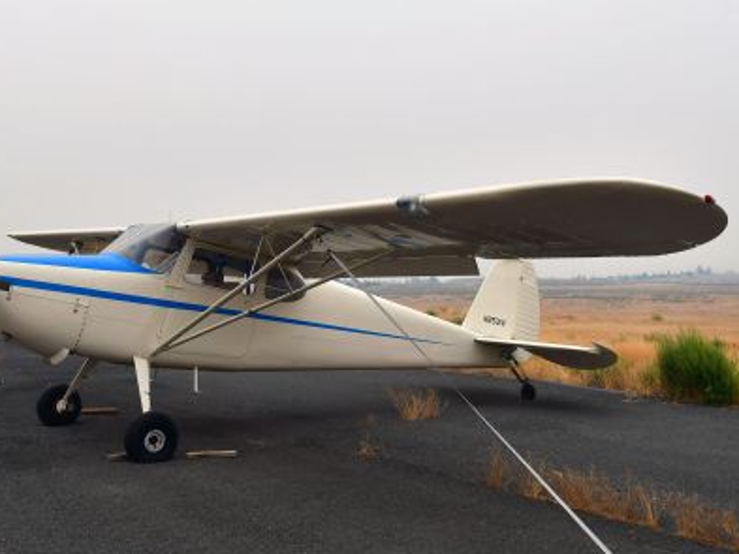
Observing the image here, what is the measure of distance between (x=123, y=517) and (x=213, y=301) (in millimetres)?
3370

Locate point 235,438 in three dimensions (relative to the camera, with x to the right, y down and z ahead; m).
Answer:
(-1.54, 1.87, 7.67)

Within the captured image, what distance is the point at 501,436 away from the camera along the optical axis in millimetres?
7637

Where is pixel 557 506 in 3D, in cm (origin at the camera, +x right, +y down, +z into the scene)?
(145, 179, 533)

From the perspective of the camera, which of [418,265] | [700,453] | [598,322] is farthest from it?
[598,322]

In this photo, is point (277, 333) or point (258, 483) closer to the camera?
point (258, 483)

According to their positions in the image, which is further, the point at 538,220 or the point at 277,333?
the point at 277,333

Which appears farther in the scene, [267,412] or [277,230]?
[267,412]

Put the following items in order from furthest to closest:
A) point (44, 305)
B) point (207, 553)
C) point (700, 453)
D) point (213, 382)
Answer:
1. point (213, 382)
2. point (700, 453)
3. point (44, 305)
4. point (207, 553)

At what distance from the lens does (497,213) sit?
18.4 ft

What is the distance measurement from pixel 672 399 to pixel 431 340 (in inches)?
195

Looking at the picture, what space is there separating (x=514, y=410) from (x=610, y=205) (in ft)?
20.2

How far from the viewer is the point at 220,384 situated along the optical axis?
1308cm

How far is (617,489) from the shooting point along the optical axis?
593 cm

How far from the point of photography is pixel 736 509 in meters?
5.50

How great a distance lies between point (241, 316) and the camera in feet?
24.0

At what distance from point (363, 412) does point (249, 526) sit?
5.50 m

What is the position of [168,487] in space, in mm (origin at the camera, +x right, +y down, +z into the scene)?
(-1659, 1737, 5431)

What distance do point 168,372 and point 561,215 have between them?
37.7 feet

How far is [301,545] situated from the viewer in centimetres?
421

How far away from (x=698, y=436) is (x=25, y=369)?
13.0 meters

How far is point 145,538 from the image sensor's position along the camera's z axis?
4200mm

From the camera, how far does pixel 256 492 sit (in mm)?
5379
